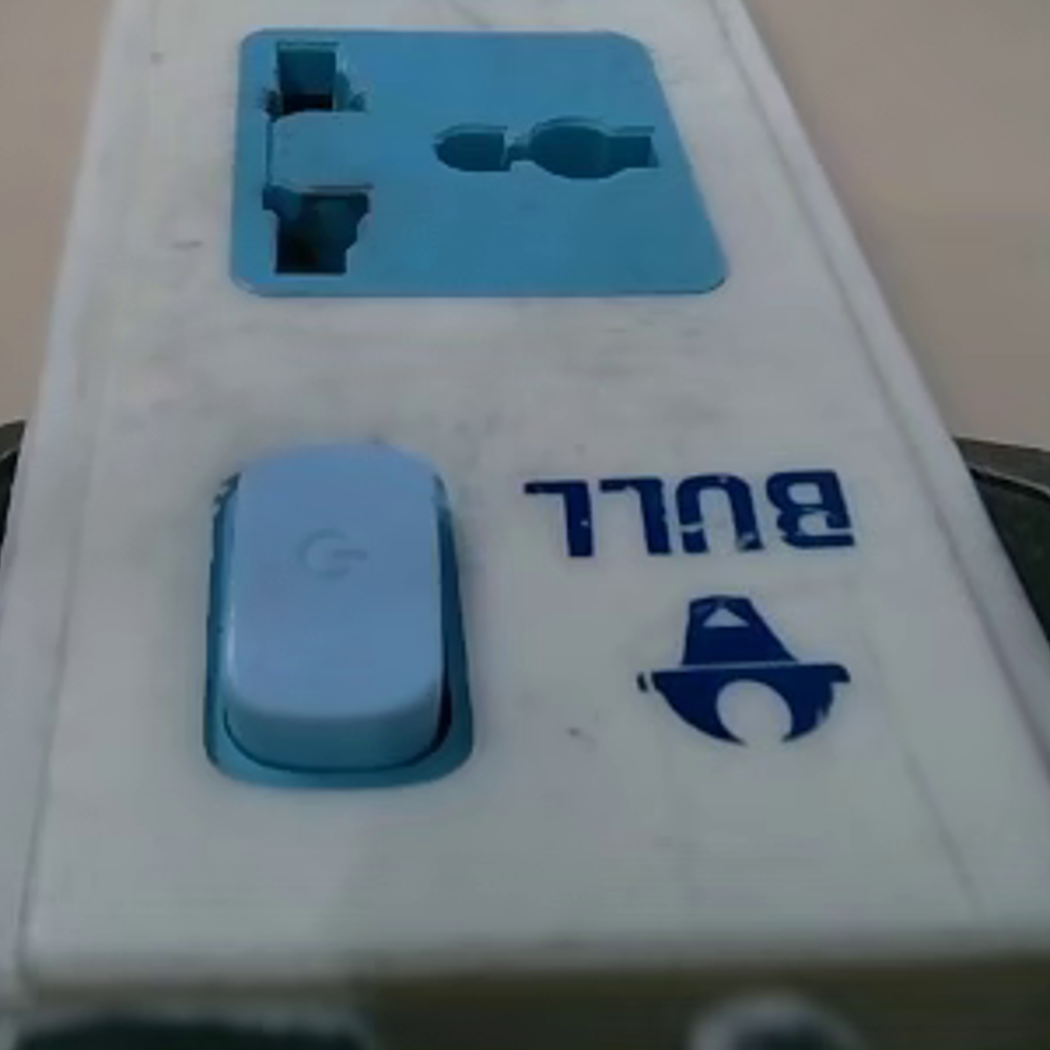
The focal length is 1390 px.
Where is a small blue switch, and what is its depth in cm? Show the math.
Location: (330, 526)
Endpoints: (330, 446), (330, 771)
Size in the image = 771 − 446 = 325 px
Actual size ≈ 1.6 cm
Distance = focal length × actual size / size in the image = 1390 × 1.6 / 325 = 6.8 cm
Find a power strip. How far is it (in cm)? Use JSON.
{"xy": [519, 656], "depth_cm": 6.6}
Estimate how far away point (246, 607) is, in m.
0.065
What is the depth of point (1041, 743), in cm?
6.3
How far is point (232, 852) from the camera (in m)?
0.060
